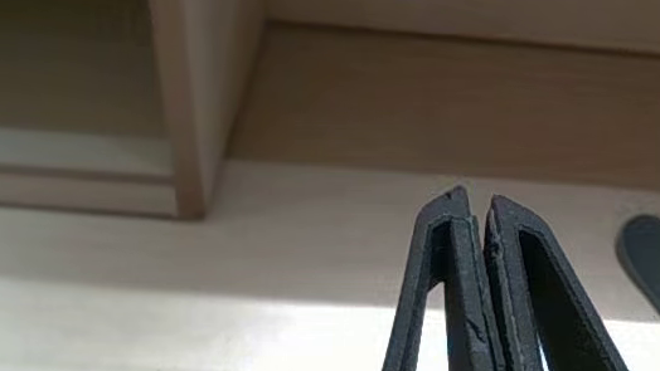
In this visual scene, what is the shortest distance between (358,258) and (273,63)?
1.540 feet

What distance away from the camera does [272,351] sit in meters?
0.954

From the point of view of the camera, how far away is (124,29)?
1343 mm

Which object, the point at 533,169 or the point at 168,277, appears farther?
the point at 533,169

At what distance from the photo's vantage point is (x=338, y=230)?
3.634 ft

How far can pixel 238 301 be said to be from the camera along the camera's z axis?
3.321 ft

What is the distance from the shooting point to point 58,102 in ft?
3.914

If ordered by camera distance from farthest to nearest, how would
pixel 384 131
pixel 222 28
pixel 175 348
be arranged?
pixel 384 131, pixel 222 28, pixel 175 348

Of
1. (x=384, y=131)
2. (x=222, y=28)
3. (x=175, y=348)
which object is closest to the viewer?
(x=175, y=348)

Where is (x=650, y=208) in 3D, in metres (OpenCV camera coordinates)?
(0.469, 0.032, 1.148)

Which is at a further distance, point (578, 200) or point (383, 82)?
point (383, 82)

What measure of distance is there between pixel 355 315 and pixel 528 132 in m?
0.466

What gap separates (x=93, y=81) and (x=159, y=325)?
42.5 cm

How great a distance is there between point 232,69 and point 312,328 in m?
0.436

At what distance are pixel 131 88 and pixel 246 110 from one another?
6.99 inches

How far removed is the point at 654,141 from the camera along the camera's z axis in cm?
126.9

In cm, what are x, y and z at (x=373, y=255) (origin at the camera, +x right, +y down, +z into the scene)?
(5.9, 9.3, 107.1)

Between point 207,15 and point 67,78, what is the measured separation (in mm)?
312

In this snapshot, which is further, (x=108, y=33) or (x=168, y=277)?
(x=108, y=33)

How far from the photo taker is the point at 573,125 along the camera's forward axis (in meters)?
1.294

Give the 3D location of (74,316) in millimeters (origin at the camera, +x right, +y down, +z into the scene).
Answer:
(-301, 157, 994)

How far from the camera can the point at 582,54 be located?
1452mm

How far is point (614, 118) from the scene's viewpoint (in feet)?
4.293
